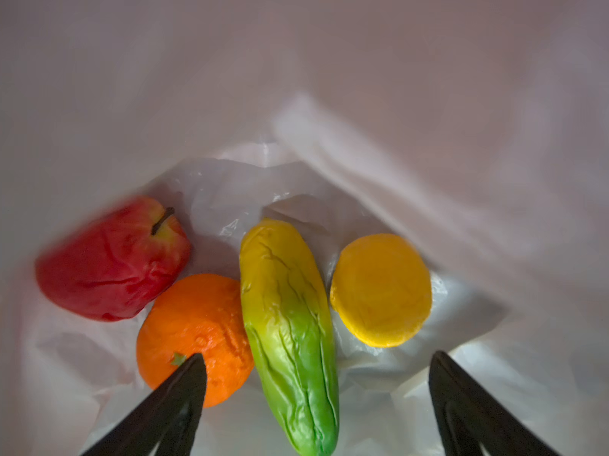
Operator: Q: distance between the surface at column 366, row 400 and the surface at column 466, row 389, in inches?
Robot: roughly 4.8 inches
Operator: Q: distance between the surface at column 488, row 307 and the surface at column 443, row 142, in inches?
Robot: roughly 3.9 inches
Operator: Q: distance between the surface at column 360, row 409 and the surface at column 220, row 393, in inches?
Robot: roughly 3.9 inches
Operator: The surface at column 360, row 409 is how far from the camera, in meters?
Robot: The camera is 0.176 meters from the surface at column 360, row 409.
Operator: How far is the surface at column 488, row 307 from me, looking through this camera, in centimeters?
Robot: I'd estimate 15.4 centimeters.
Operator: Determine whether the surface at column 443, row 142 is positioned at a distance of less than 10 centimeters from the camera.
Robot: No.
